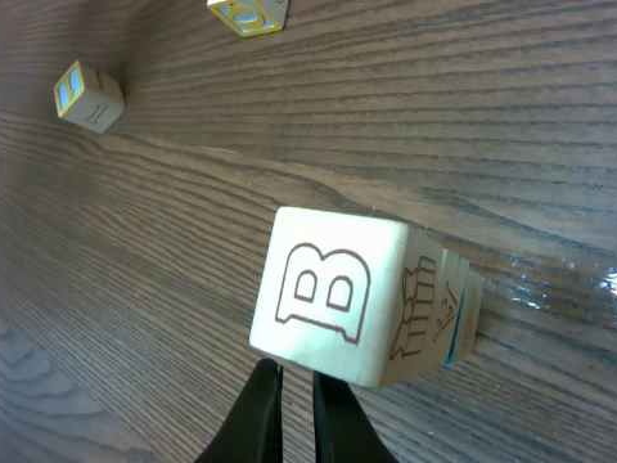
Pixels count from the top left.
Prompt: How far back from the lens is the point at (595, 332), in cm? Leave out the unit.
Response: 13.0

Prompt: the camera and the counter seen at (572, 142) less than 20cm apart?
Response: yes

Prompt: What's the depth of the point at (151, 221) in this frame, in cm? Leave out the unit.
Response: 25.3

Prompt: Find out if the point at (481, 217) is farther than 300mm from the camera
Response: no

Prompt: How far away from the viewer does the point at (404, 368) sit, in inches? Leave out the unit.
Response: 3.4

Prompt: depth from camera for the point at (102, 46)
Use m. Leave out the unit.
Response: 0.322

